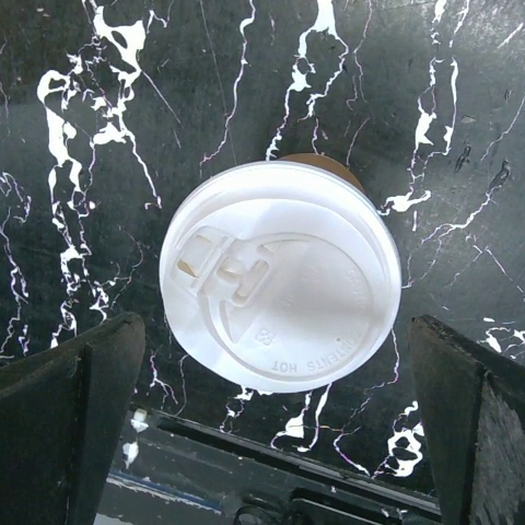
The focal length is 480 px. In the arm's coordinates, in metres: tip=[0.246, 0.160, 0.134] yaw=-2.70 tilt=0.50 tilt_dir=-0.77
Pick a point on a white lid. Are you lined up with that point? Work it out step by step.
White lid: pixel (278, 268)
Where the gripper would land: (283, 298)
Offset right in the image ≈ -0.001 m
Offset up in the image ≈ 0.012 m
Image right, in the arm's axes = (cos(yaw), sin(yaw)) = (cos(-2.70), sin(-2.70)) = (-0.904, -0.427)
Image up, in the arm's axes = (-sin(yaw), cos(yaw)) = (0.427, -0.904)
Move = offset right × image right + offset up × image up = -0.001 × (-0.904, -0.427) + 0.012 × (0.427, -0.904) = (0.006, -0.010) m
Goal = tip + move = (0.246, 0.160) + (0.006, -0.010) = (0.252, 0.150) m
Distance to move = √(0.006² + (-0.010)²) = 0.012 m
Lined up (within 0.02 m)? 0.012 < 0.02, so yes
